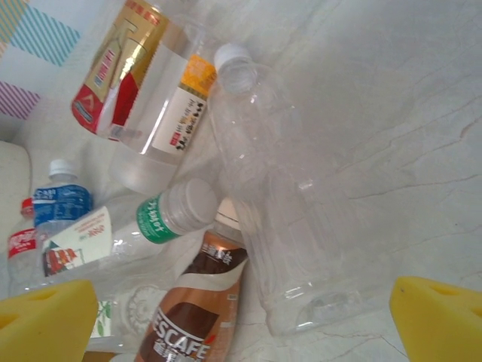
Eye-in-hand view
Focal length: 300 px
(1) How far does the arm still need to advance before the fingertips are even with the green-banded bottle at (151, 219)? No need to be exact.
Solution: 127 mm.
(2) Tell me how far the end effector's fingertips are from the orange-tagged bottle at (180, 114). No need to be exact.
Solution: 190 mm.
(3) Which side of the fingers is the green-banded bottle at (151, 219) on, and how far over? No need to be exact.
Solution: 70 mm left.
(4) Say which of the brown bottle at (188, 317) and the gold-and-red bottle at (114, 67) is closer to the gripper's fingertips.
Solution: The brown bottle.
(5) is the bare bottle at (279, 212) on the gripper's right side
Reply YES or NO.
Solution: YES.
(6) Give the depth of the red-labelled bottle at (18, 241) relative to the camera. No need to be exact.
Solution: 382 mm.
(7) In 3D, how far are the fingertips from the blue-labelled bottle at (61, 204)? No need to be exact.
Solution: 329 mm.
